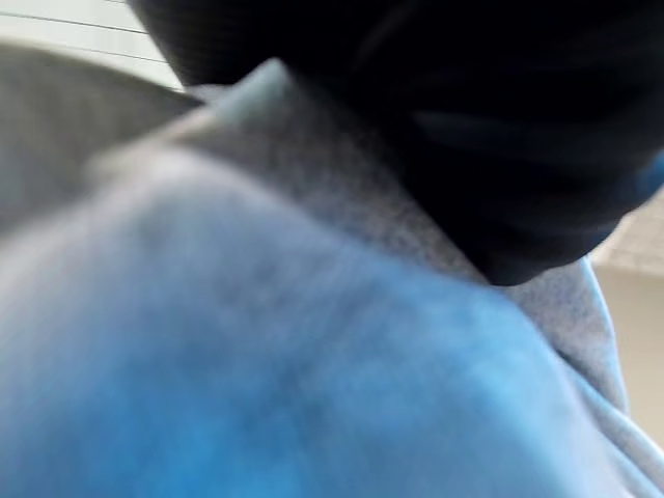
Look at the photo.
Distance from camera to point <184, 476>: does it exceed 3 inches? Write 1 for yes and 0 for no.
0
Along the viewing direction, how far away is point <223, 97>? Don't use digits.
three inches
distance from camera to point <343, 281>? Don't use digits.
three inches
I want to know how far point <184, 476> is from point <223, 97>. Don't use digits.
three inches
Can you tell how far point <521, 425> is from the camera? Don't use digits.
three inches
What depth would a depth sensor at the camera report for point <319, 323>? Don't use digits.
three inches
What is the direct line distance between point <534, 385> and point <343, 281>? Don't use digits.
two inches
What is the direct line distance between point <319, 323> and point <521, 425>? Don't use digits.
two inches
